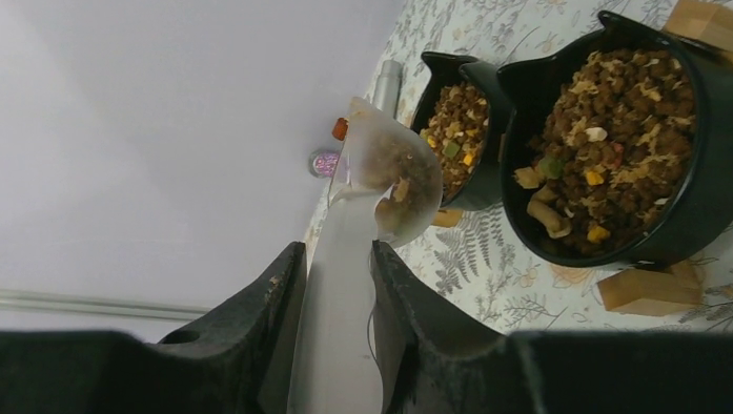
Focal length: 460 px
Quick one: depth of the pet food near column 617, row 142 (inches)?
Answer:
Roughly 9.5 inches from the viewpoint.
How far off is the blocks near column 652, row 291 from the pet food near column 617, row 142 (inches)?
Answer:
That's roughly 3.0 inches.
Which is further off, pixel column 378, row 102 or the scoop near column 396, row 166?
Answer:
I think pixel column 378, row 102.
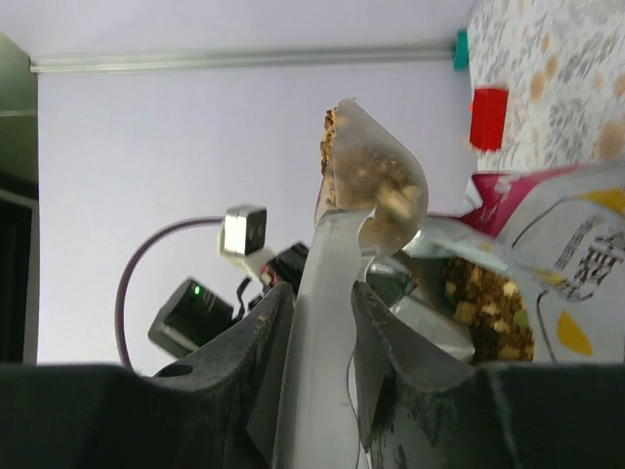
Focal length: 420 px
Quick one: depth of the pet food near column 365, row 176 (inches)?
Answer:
Roughly 6.9 inches from the viewpoint.
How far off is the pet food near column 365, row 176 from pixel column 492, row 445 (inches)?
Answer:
That's roughly 5.8 inches.
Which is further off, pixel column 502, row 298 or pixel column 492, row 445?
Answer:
I think pixel column 502, row 298.
